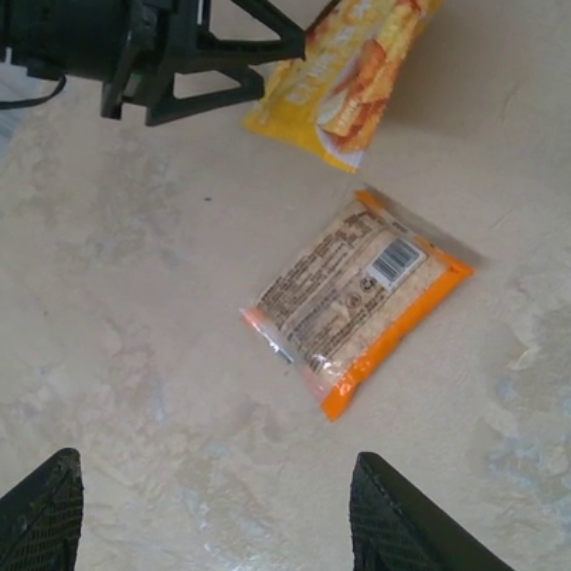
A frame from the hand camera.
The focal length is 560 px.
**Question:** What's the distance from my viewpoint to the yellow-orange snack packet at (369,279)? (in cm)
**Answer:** Its depth is about 28.0 cm.

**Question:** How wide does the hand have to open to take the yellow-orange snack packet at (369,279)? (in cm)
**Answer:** 9.0 cm or so.

